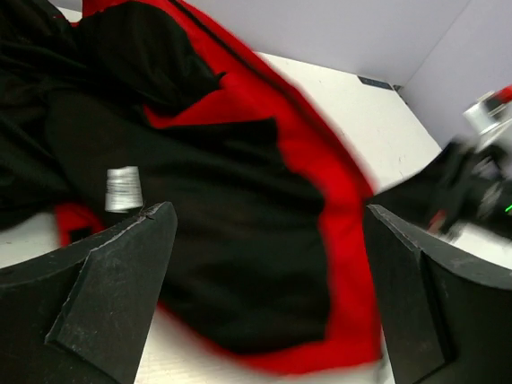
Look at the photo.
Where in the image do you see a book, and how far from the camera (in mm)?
Not found
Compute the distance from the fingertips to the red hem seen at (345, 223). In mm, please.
229mm
